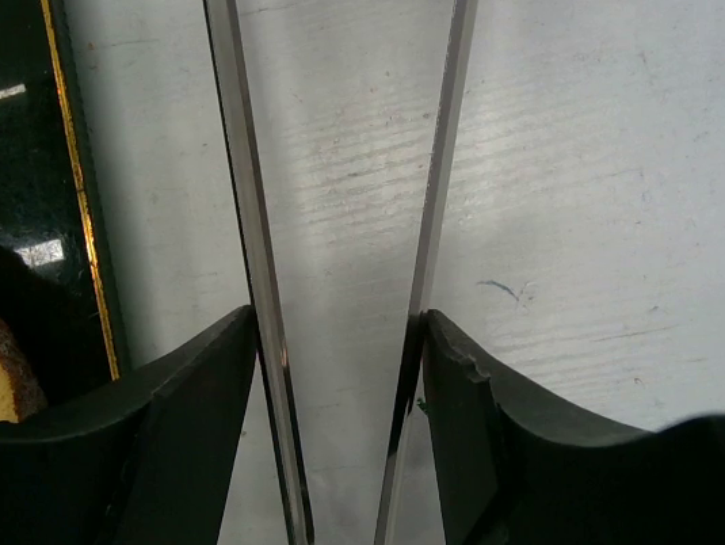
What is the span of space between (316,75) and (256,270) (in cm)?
6.5

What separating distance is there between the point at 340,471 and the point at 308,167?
100mm

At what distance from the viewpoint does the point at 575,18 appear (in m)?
0.159

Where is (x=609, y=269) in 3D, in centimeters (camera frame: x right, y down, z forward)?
(7.6, -0.1, 16.3)

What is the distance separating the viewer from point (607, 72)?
0.159 metres

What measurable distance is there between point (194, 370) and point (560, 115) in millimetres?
129

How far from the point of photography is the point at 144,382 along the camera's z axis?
0.091 meters

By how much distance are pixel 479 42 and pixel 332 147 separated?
5.5cm

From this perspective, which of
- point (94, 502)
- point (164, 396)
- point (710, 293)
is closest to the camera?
point (94, 502)

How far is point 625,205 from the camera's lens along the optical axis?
0.161m

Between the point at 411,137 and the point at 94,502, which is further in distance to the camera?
the point at 411,137

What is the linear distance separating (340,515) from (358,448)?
2.4cm

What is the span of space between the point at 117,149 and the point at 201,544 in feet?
0.421

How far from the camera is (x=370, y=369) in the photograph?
0.172 m

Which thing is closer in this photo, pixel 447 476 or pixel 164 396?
pixel 164 396

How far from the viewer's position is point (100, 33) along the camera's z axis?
0.172 meters

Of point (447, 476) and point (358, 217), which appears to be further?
point (358, 217)

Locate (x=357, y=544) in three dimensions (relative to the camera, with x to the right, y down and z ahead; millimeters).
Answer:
(-2, 90, 177)

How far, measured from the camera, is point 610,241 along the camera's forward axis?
16.2 centimetres

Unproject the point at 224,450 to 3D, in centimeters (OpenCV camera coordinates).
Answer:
(-3.0, 3.9, 11.6)

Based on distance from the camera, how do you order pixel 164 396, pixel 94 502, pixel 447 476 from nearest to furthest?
pixel 94 502
pixel 164 396
pixel 447 476

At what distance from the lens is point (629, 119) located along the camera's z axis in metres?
0.159

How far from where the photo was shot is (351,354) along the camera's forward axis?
17.2 centimetres
